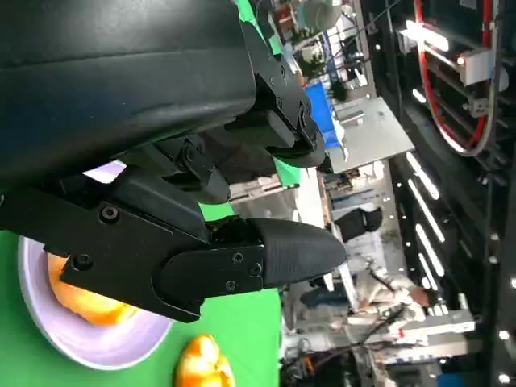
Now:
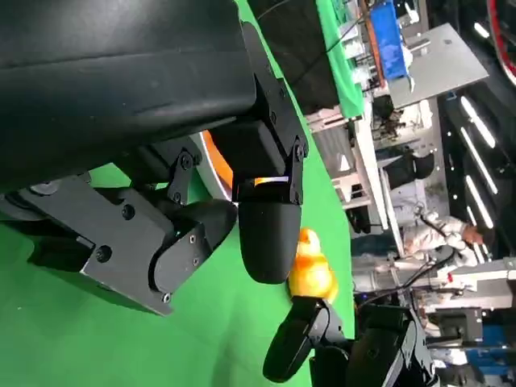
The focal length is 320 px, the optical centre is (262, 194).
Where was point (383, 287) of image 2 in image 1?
[337, 345]
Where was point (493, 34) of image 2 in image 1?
[428, 100]
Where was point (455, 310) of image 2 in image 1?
[409, 366]
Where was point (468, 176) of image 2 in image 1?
[417, 225]
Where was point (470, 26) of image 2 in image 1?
[409, 91]
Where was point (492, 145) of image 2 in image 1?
[436, 197]
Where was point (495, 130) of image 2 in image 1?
[437, 183]
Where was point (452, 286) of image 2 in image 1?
[404, 342]
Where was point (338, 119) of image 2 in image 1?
[277, 186]
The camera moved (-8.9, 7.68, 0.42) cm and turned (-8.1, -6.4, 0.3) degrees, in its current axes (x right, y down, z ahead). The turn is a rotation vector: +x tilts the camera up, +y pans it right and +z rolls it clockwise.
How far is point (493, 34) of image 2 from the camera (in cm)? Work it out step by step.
Match in image 1: (428, 100)
Lens distortion: small
Without the rotation = (428, 100) rotated by (8.1, 6.4, -0.3) degrees = (487, 38)
Parallax in x = 487 - 493 = -6 px, too small to triangulate
Estimated depth ≈ 530.7 cm
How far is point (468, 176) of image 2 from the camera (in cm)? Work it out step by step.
Match in image 1: (417, 225)
Lens distortion: small
Without the rotation = (417, 225) rotated by (8.1, 6.4, -0.3) degrees = (463, 179)
Parallax in x = 463 - 468 = -5 px, too small to triangulate
Estimated depth ≈ 540.8 cm
